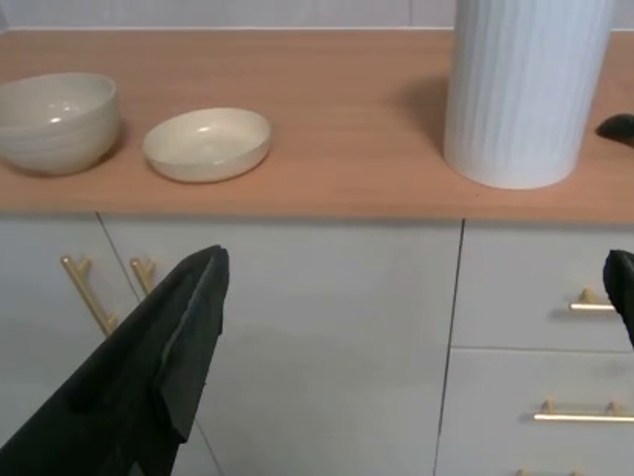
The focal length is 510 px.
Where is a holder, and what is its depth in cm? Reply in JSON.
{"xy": [527, 85], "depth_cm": 42.6}
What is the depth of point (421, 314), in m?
0.605
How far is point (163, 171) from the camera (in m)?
0.491
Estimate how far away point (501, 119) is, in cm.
45.1
